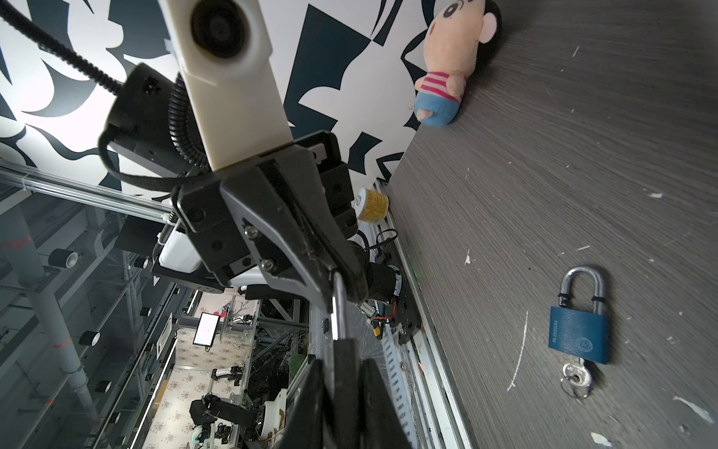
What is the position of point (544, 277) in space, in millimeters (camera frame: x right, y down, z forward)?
(201, 47, 249)

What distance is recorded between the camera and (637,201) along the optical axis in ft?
0.658

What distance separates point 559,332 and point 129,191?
34.78 inches

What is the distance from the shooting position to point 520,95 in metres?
0.328

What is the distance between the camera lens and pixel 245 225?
0.126 metres

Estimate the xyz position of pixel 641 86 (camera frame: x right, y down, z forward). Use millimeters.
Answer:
(257, -113, 216)

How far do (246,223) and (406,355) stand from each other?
37.2 cm

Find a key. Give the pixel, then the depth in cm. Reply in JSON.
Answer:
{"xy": [577, 379], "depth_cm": 20.4}

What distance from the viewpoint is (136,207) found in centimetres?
66.9

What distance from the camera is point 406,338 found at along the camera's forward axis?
411mm

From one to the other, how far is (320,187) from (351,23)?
0.527 metres

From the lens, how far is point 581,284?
0.221 metres

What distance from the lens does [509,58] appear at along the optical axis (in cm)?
36.0

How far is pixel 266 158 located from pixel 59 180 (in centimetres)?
82.9

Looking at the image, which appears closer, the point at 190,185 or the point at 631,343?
the point at 190,185

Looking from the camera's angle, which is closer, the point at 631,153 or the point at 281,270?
the point at 281,270

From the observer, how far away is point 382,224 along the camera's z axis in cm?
61.1

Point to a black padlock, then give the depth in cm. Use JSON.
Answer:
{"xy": [580, 334], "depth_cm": 20.2}

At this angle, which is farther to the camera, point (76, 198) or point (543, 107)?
point (76, 198)
